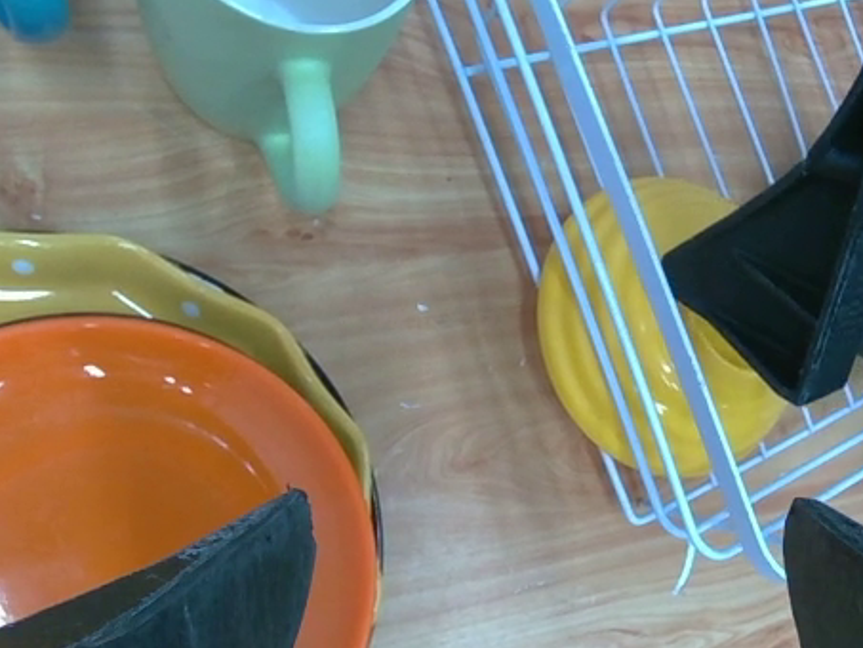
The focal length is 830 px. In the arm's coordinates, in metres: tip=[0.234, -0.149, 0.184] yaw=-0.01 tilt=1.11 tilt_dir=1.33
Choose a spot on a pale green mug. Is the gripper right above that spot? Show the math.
Pale green mug: pixel (269, 21)
Going straight down, the gripper lands at: (381, 530)
Error right in the picture ~ -0.049 m
Error up in the picture ~ 0.129 m
Picture right, in the arm's axes = (cos(yaw), sin(yaw)) = (cos(-0.01), sin(-0.01)) = (1.000, -0.010)
Picture up, in the arm's axes = (-sin(yaw), cos(yaw)) = (0.010, 1.000)
Move = error right * picture right + error up * picture up = -0.049 * (1.000, -0.010) + 0.129 * (0.010, 1.000) = (-0.048, 0.129) m
New position = tip + move = (0.234, -0.149) + (-0.048, 0.129) = (0.186, -0.020) m
Distance to move = sqrt((-0.048)**2 + 0.129**2) = 0.138 m
Lined up (within 0.02 m)? 0.138 >= 0.02, so no
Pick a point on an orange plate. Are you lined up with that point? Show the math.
Orange plate: pixel (61, 446)
Going straight down, the gripper lands at: (381, 530)
Error right in the picture ~ -0.092 m
Error up in the picture ~ 0.021 m
Picture right, in the arm's axes = (cos(yaw), sin(yaw)) = (cos(-0.01), sin(-0.01)) = (1.000, -0.010)
Picture up, in the arm's axes = (-sin(yaw), cos(yaw)) = (0.010, 1.000)
Move = error right * picture right + error up * picture up = -0.092 * (1.000, -0.010) + 0.021 * (0.010, 1.000) = (-0.092, 0.022) m
New position = tip + move = (0.234, -0.149) + (-0.092, 0.022) = (0.142, -0.127) m
Distance to move = sqrt((-0.092)**2 + 0.022**2) = 0.095 m
Lined up (within 0.02 m)? 0.095 >= 0.02, so no
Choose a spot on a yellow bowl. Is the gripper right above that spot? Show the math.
Yellow bowl: pixel (679, 202)
Going straight down, the gripper lands at: (381, 530)
Error right in the picture ~ 0.111 m
Error up in the picture ~ 0.130 m
Picture right, in the arm's axes = (cos(yaw), sin(yaw)) = (cos(-0.01), sin(-0.01)) = (1.000, -0.010)
Picture up, in the arm's axes = (-sin(yaw), cos(yaw)) = (0.010, 1.000)
Move = error right * picture right + error up * picture up = 0.111 * (1.000, -0.010) + 0.130 * (0.010, 1.000) = (0.112, 0.129) m
New position = tip + move = (0.234, -0.149) + (0.112, 0.129) = (0.346, -0.020) m
Distance to move = sqrt(0.112**2 + 0.129**2) = 0.171 m
Lined up (within 0.02 m)? 0.171 >= 0.02, so no
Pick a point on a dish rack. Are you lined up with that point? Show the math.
Dish rack: pixel (662, 63)
Going straight down, the gripper lands at: (381, 530)
Error right in the picture ~ 0.136 m
Error up in the picture ~ 0.226 m
Picture right, in the arm's axes = (cos(yaw), sin(yaw)) = (cos(-0.01), sin(-0.01)) = (1.000, -0.010)
Picture up, in the arm's axes = (-sin(yaw), cos(yaw)) = (0.010, 1.000)
Move = error right * picture right + error up * picture up = 0.136 * (1.000, -0.010) + 0.226 * (0.010, 1.000) = (0.138, 0.225) m
New position = tip + move = (0.234, -0.149) + (0.138, 0.225) = (0.372, 0.076) m
Distance to move = sqrt(0.138**2 + 0.225**2) = 0.264 m
Lined up (within 0.02 m)? 0.264 >= 0.02, so no
